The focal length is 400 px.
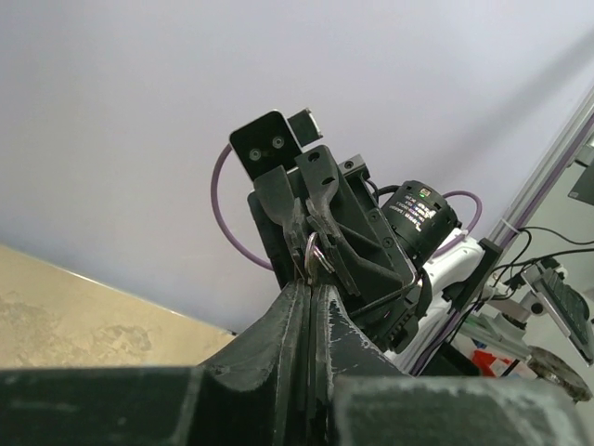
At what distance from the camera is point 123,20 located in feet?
2.061

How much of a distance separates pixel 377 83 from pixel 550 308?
51.1 cm

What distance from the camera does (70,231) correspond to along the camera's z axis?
2.446ft

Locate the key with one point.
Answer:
(311, 257)

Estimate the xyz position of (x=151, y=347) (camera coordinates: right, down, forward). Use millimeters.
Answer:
(-226, 195, 647)

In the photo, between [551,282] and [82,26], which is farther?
[551,282]

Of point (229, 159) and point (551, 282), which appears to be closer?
point (229, 159)

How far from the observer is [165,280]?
779mm

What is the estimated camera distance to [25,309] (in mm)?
604

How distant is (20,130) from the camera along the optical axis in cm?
68.7

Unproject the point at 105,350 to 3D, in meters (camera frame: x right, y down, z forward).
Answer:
(-0.276, 0.185, 0.602)

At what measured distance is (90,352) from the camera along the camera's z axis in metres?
0.586

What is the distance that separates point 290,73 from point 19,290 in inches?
20.80

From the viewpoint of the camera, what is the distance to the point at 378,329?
0.289 meters

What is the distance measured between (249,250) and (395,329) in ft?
1.575

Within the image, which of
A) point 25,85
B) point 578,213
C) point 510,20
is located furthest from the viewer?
point 578,213

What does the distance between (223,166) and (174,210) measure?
12.0 centimetres

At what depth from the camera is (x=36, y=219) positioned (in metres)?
0.738
